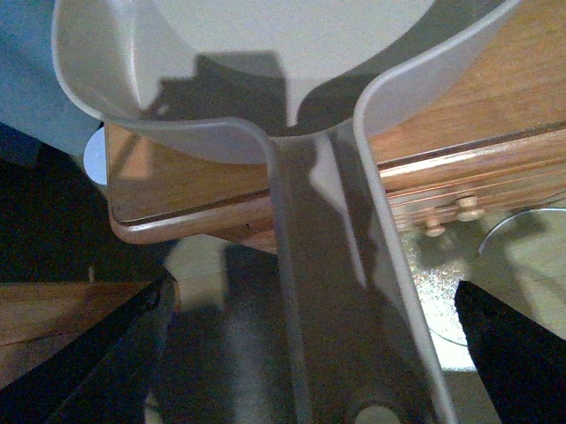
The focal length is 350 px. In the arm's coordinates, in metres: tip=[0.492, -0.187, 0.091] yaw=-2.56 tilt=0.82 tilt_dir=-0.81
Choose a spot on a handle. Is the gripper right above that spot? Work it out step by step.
Handle: at (336, 301)
Spot straight below the gripper: (313, 291)
Offset right in the picture: about 0.006 m
Offset up in the picture: about -0.003 m
Picture right, in the arm's axes = (cos(yaw), sin(yaw)) = (cos(-2.56), sin(-2.56)) = (-0.836, -0.549)
Picture up, in the arm's axes = (-sin(yaw), cos(yaw)) = (0.549, -0.836)
Move = offset right * picture right + offset up * picture up = 0.006 * (-0.836, -0.549) + (-0.003) * (0.549, -0.836) = (-0.007, -0.001) m
Target = tip + move = (0.492, -0.187) + (-0.007, -0.001) = (0.485, -0.188) m
Length of the move = sqrt((-0.007)^2 + (-0.001)^2) = 0.007 m
Lined up (within 0.02 m)? 0.007 < 0.02, so yes
